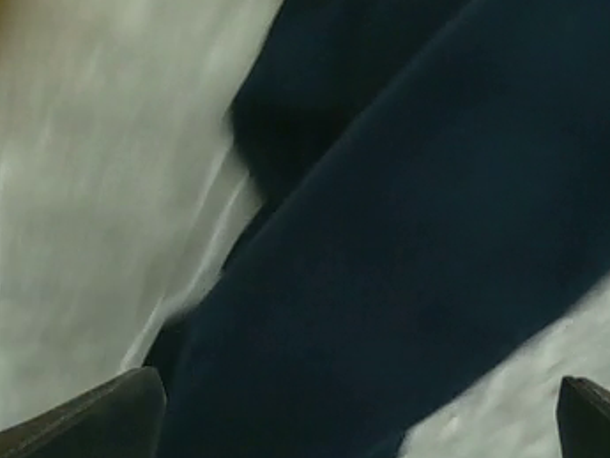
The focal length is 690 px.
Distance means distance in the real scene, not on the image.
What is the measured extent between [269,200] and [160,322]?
72 mm

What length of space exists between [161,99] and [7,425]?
13.8 centimetres

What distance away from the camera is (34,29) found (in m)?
0.276

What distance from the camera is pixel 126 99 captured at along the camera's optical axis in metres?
0.289

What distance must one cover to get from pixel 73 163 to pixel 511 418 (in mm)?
257

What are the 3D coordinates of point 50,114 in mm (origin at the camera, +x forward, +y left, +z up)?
(275, 93, 42)

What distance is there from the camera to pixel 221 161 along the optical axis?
305 millimetres

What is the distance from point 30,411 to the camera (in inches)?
10.09

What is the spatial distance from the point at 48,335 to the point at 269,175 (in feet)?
0.371

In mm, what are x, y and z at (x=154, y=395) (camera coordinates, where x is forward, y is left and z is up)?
(146, 31, -35)

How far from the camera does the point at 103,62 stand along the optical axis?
0.287 metres

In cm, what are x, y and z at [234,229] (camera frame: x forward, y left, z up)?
(30.4, 2.9, -0.1)

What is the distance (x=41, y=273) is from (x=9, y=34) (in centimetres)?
8.7

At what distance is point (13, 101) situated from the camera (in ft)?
0.883

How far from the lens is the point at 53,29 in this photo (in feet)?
0.918

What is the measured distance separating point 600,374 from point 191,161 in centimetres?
28.2

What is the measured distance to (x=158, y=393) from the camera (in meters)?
0.149

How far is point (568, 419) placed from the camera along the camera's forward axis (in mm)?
136
